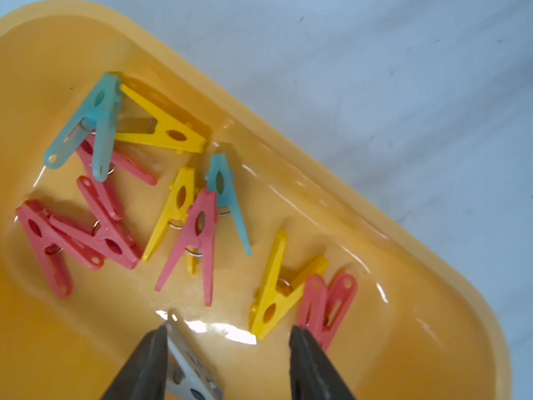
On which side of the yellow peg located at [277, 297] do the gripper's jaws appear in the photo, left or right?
left
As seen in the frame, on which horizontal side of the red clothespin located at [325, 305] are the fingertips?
left
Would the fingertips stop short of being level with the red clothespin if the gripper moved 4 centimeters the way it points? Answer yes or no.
Yes.
